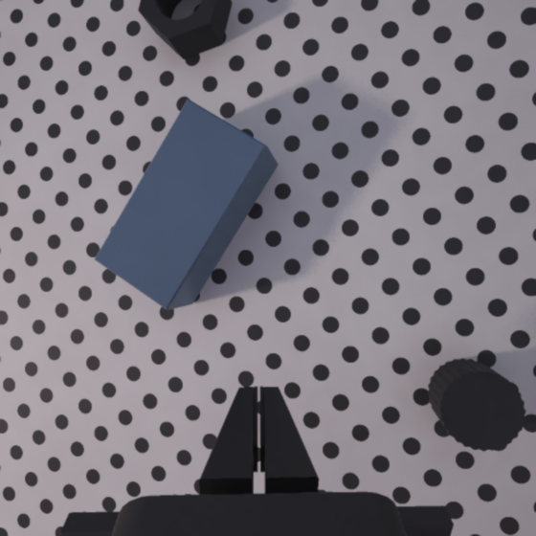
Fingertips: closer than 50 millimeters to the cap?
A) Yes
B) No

B

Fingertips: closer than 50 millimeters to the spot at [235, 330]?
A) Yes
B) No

B

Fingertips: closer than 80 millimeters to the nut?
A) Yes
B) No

B

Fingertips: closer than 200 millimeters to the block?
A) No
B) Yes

B

